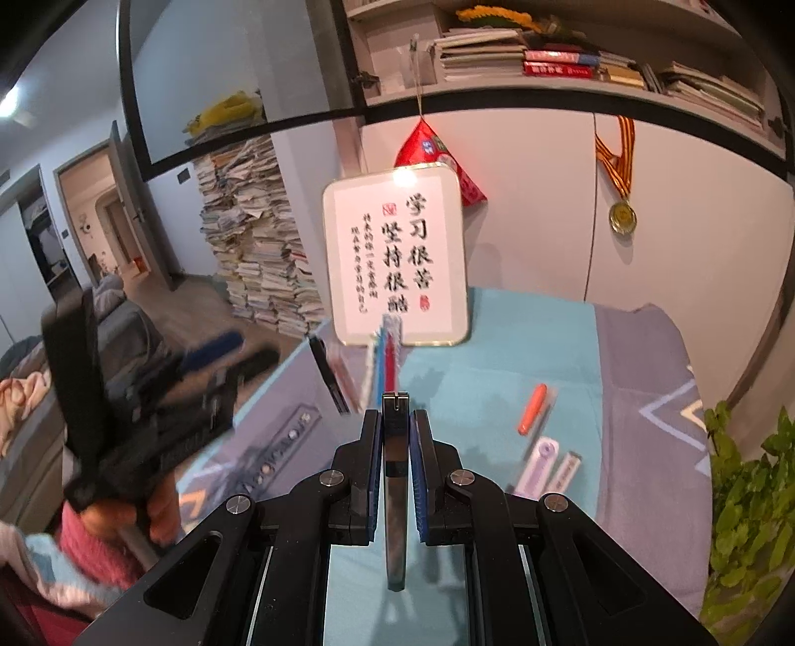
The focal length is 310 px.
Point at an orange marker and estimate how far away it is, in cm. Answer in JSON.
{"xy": [539, 395], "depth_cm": 30.2}
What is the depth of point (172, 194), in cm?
191.9
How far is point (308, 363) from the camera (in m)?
0.431
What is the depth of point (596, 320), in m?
0.390
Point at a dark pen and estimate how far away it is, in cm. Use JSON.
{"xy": [318, 348], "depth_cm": 25.9}
